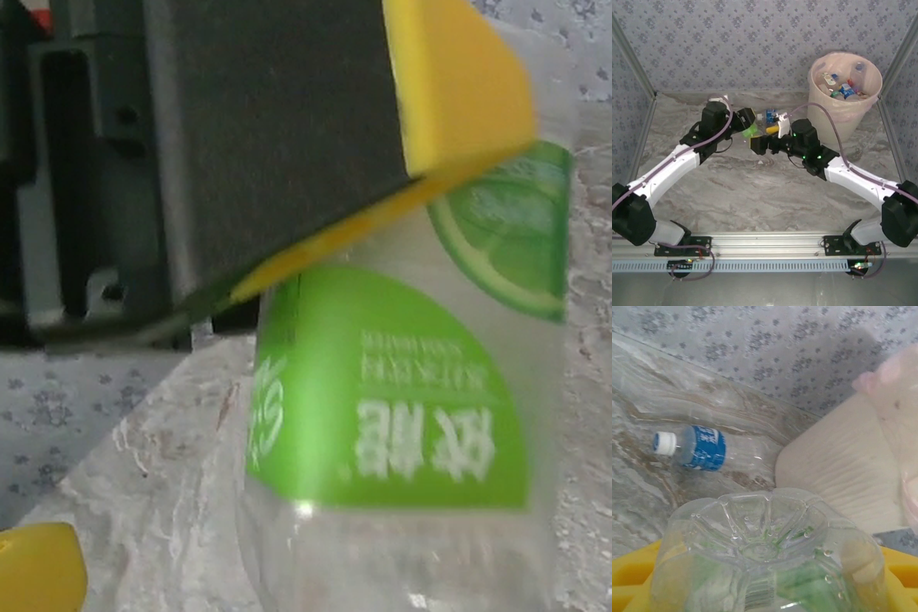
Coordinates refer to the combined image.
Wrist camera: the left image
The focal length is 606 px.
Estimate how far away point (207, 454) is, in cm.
51.3
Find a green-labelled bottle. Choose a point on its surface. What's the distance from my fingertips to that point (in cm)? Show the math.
Where the fingertips would meet: pixel (379, 545), depth ≈ 9.3 cm
Green-labelled bottle: pixel (402, 456), depth ≈ 10.2 cm
Forward = object depth - fingertip depth = 10.2 - 9.3 = 0.9 cm
Right of the fingertips ≈ 0.4 cm
Down from the fingertips ≈ -1.2 cm
Straight-line distance = √(forward² + right² + down²) = √(0.9² + 0.4² + (-1.2)²) = 1.6 cm
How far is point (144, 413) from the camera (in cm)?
60.1
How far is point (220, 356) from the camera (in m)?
0.604
